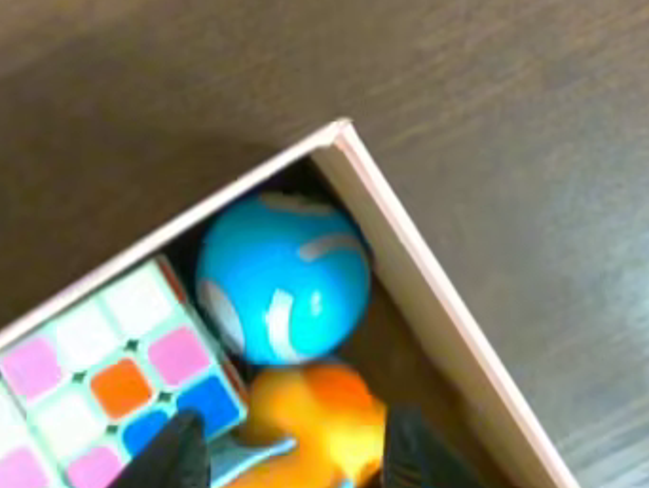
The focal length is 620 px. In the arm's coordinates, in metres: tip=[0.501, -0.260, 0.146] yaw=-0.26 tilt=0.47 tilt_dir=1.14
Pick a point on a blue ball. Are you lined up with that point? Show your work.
Blue ball: at (285, 270)
Spot straight below the gripper: (271, 334)
Gap right in the image ≈ 0.003 m
Gap up in the image ≈ 0.018 m
Image right, in the arm's axes = (cos(yaw), sin(yaw)) = (cos(-0.26), sin(-0.26)) = (0.966, -0.257)
Image up, in the arm's axes = (-sin(yaw), cos(yaw)) = (0.257, 0.966)
Move = gap right × image right + gap up × image up = 0.003 × (0.966, -0.257) + 0.018 × (0.257, 0.966) = (0.008, 0.017) m
New position = tip + move = (0.501, -0.260) + (0.008, 0.017) = (0.509, -0.243) m
Length of the move = √(0.008² + 0.017²) = 0.019 m
Lined up (within 0.02 m)? 0.019 < 0.02, so yes
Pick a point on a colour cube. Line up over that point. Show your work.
Colour cube: at (120, 363)
Spot straight below the gripper: (271, 334)
Gap right in the image ≈ -0.045 m
Gap up in the image ≈ -0.009 m
Image right, in the arm's axes = (cos(yaw), sin(yaw)) = (cos(-0.26), sin(-0.26)) = (0.966, -0.257)
Image up, in the arm's axes = (-sin(yaw), cos(yaw)) = (0.257, 0.966)
Move = gap right × image right + gap up × image up = -0.045 × (0.966, -0.257) + (-0.009) × (0.257, 0.966) = (-0.046, 0.003) m
New position = tip + move = (0.501, -0.260) + (-0.046, 0.003) = (0.455, -0.257) m
Length of the move = √((-0.046)² + 0.003²) = 0.046 m
Lined up to begin with (within 0.02 m)? 0.046 ≥ 0.02, so no
